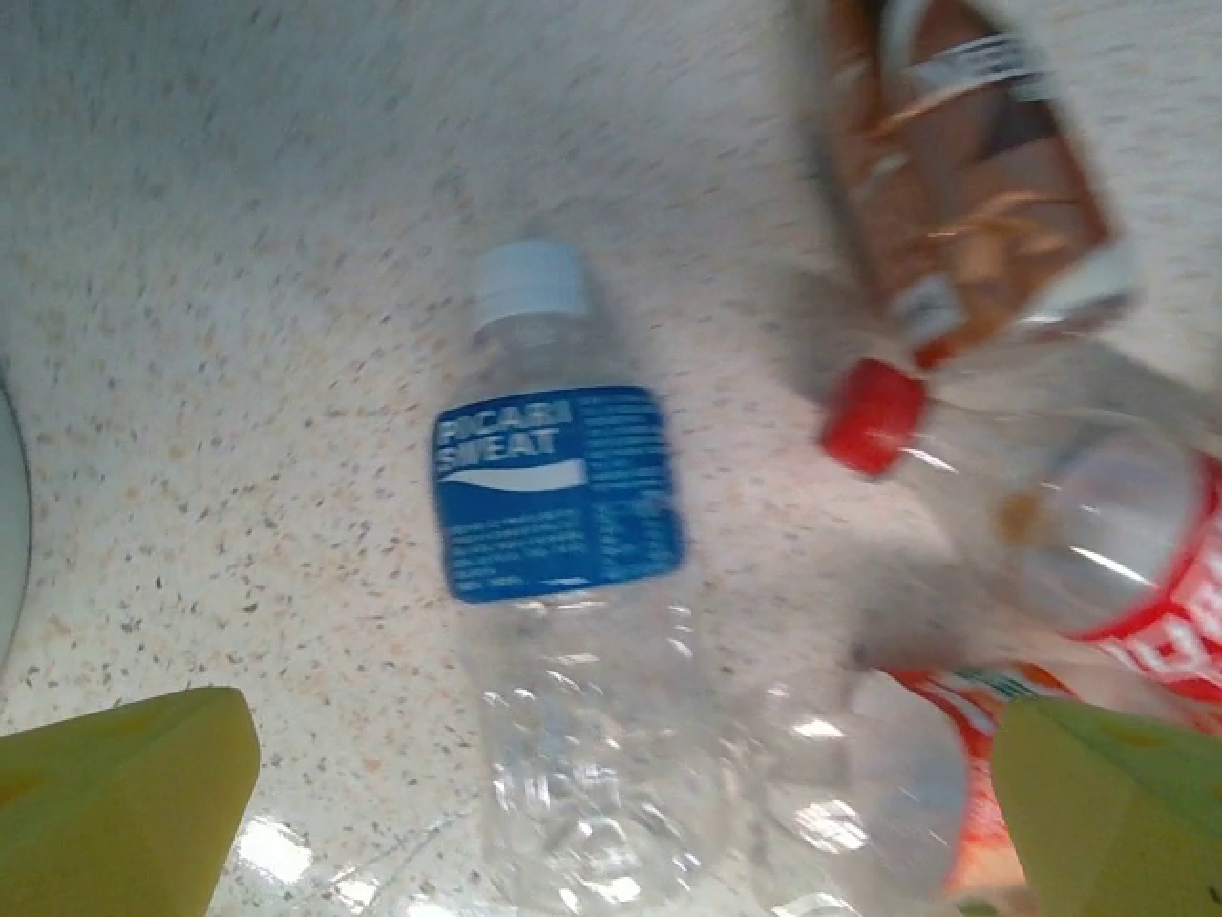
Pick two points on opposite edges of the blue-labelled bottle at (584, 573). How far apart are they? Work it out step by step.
Actual span ≈ 5.5 cm
Edges: (453, 592), (684, 559)
Apparent span = √((684 − 453)² + (592 − 559)²) = 233 px
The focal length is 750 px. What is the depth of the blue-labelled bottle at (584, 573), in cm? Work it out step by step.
Depth = focal length × actual span / apparent span = 750 × 5.5 / 233 = 17.7 cm
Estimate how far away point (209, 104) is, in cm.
23.2
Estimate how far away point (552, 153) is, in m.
0.24
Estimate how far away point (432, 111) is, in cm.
23.5
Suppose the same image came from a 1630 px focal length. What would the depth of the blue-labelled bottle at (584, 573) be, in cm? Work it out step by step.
Depth = focal length × actual span / apparent span = 1630 × 5.5 / 233 = 38.5 cm
